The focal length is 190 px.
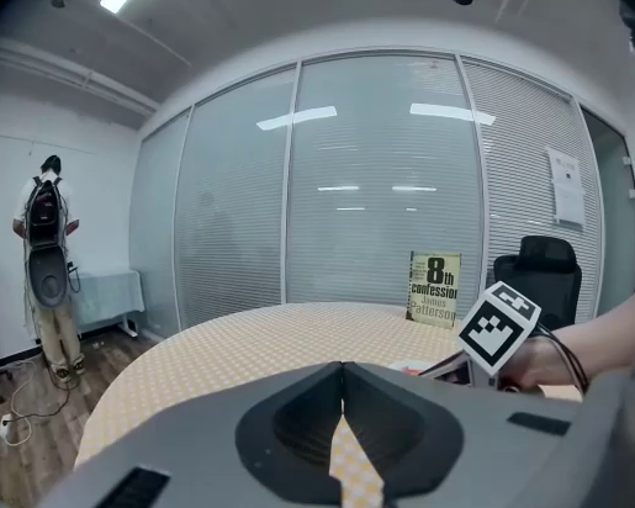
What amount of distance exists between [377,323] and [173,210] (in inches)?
69.85

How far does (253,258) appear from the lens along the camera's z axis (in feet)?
3.733

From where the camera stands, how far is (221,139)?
49.14 inches

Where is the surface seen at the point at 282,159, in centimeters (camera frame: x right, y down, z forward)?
(-21.4, -57.4, 108.2)

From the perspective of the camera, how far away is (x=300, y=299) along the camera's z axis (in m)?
1.047

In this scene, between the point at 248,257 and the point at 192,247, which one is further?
the point at 192,247

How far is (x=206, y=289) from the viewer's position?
1270 millimetres

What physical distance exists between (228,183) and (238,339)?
111.3 cm

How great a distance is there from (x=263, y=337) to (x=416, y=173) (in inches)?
39.62

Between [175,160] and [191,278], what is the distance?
108.1 centimetres

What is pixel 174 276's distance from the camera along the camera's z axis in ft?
4.575

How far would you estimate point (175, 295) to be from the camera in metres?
1.396

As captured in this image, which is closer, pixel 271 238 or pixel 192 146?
pixel 271 238

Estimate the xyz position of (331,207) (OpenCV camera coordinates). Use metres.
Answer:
(0.071, -0.251, 0.997)

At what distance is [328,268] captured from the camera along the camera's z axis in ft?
3.278

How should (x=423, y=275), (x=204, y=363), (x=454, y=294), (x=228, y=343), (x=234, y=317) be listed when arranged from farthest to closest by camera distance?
(x=234, y=317)
(x=423, y=275)
(x=454, y=294)
(x=228, y=343)
(x=204, y=363)

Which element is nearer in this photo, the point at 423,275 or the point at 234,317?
the point at 423,275

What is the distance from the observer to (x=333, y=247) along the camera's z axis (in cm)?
99.2

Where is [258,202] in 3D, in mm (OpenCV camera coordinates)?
(-366, -319, 1130)

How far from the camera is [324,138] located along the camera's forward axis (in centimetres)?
101.0

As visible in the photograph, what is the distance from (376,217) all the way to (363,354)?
0.715m

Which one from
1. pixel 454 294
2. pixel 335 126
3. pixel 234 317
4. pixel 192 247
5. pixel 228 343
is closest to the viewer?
pixel 228 343

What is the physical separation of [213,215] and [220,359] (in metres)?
1.148
